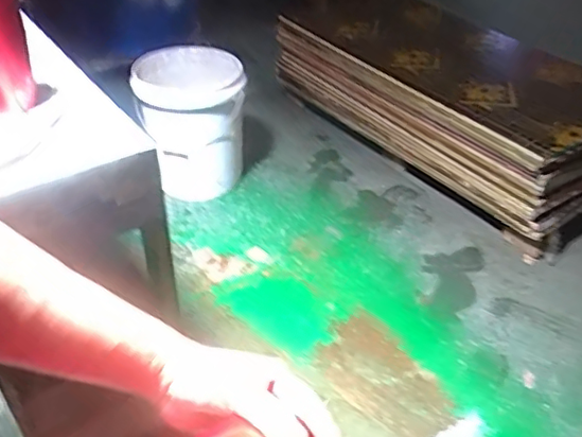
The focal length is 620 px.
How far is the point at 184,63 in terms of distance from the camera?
5.896ft

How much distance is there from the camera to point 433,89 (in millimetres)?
1786

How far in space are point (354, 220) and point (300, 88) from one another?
2.171 feet

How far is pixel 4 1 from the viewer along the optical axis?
0.809 metres

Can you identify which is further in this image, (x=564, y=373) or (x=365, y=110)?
(x=365, y=110)

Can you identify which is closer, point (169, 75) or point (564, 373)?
point (564, 373)

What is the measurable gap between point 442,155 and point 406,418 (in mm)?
789

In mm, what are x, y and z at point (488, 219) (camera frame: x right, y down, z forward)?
(559, 1, 1719)

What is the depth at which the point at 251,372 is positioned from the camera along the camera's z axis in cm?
44.9

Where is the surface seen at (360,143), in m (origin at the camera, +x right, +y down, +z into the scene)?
(0.237, -0.253, 2.077)

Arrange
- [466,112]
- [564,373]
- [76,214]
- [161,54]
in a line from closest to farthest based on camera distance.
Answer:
[76,214], [564,373], [466,112], [161,54]

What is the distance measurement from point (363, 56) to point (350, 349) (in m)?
0.940

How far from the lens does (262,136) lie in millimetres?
2127

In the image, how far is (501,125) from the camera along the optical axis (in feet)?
5.134

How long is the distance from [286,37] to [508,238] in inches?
42.01

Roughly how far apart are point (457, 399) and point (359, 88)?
39.61 inches

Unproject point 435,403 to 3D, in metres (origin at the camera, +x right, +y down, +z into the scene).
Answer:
(0.309, 0.397, 1.307)

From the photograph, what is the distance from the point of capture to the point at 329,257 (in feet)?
5.458

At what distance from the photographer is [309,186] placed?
1902 mm

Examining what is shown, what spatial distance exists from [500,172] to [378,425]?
2.455 ft

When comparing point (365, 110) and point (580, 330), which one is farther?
point (365, 110)

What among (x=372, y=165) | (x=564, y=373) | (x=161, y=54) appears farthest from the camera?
(x=372, y=165)

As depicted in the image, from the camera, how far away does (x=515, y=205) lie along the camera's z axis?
62.88 inches
